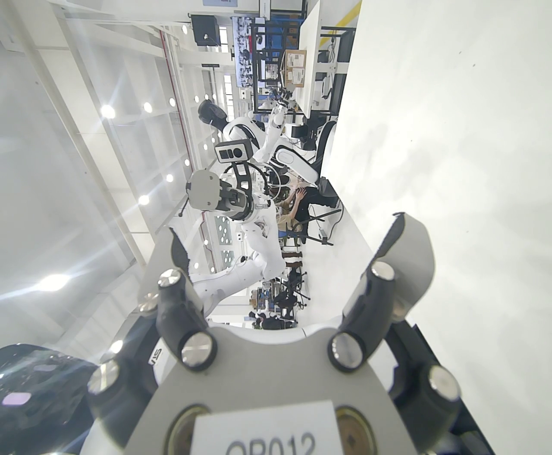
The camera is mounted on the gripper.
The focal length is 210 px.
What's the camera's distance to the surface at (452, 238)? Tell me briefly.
Close to 0.21 m.

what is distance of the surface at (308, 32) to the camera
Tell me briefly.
It's 1.35 m away.

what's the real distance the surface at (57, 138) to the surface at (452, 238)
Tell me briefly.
I get 4.45 m.

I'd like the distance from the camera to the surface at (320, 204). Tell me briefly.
Around 2.41 m.

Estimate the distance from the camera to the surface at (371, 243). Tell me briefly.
It's 0.37 m away.

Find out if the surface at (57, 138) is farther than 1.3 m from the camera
yes

